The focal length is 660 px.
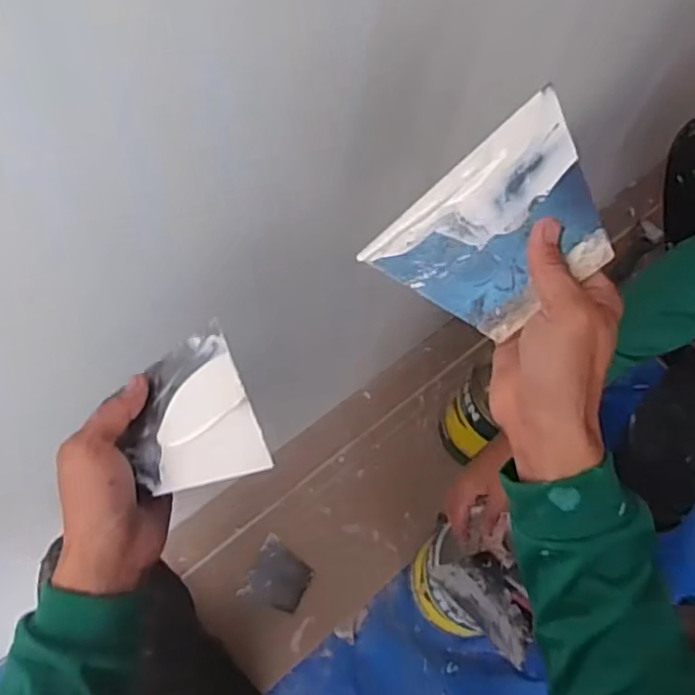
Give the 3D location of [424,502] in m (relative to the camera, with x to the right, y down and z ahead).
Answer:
(0.137, 0.279, 1.192)

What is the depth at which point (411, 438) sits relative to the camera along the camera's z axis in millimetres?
1236

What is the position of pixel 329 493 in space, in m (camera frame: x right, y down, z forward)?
(-0.034, 0.258, 1.158)

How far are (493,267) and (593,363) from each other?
82 mm

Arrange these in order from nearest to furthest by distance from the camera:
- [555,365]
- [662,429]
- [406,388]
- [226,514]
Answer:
1. [555,365]
2. [662,429]
3. [226,514]
4. [406,388]

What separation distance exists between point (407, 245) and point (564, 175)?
0.323 ft

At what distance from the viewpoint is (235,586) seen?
106.4 centimetres

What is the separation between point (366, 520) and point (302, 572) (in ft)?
0.471

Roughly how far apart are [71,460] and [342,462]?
82.2 centimetres

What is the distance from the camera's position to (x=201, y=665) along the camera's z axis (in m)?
0.585

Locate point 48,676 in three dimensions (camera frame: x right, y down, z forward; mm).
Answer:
(-171, 188, 366)

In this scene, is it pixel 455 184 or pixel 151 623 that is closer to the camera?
pixel 455 184

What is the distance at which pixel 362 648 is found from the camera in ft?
3.482

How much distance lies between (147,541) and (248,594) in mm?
705

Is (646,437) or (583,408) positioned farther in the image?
(646,437)

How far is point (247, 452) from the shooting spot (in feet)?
1.364

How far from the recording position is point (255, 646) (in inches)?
40.55

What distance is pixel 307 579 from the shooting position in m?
1.086

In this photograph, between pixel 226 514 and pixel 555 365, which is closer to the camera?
pixel 555 365

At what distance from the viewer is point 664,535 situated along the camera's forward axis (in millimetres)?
1101

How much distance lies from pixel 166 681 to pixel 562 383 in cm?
43.6

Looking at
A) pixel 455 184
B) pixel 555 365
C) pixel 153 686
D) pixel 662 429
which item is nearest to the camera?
pixel 555 365

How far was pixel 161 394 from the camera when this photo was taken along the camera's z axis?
1.457 ft
